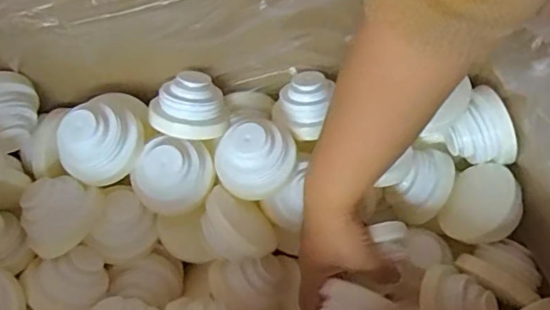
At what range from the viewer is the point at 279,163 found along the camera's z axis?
526mm

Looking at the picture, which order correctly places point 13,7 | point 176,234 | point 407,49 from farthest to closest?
1. point 176,234
2. point 13,7
3. point 407,49

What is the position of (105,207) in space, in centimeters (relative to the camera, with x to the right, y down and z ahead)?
(-17.4, 5.3, 53.3)

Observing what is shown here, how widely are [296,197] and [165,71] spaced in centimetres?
19.2

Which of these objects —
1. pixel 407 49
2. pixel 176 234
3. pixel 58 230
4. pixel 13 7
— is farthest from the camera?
pixel 176 234

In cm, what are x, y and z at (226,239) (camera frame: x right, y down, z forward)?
(-4.9, 8.5, 52.9)

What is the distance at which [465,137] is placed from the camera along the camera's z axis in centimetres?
56.2

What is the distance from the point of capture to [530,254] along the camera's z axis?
1.758 ft

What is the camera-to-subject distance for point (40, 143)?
0.553 meters

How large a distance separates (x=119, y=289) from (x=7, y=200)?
0.152 m

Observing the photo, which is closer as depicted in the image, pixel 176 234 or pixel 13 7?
pixel 13 7

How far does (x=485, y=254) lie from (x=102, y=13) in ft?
1.431

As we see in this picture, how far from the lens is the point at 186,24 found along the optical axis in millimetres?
451

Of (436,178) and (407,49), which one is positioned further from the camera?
(436,178)

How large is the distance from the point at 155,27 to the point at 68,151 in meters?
0.151

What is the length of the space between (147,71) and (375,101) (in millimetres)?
259

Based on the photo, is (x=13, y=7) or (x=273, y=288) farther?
(x=273, y=288)

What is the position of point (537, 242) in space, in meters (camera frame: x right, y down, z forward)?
(0.264, 0.088, 0.537)

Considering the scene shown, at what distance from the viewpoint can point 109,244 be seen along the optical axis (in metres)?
0.535

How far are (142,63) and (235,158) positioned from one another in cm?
13.2

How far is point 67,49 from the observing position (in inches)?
17.55

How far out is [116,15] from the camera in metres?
0.402

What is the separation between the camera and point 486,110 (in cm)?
54.8
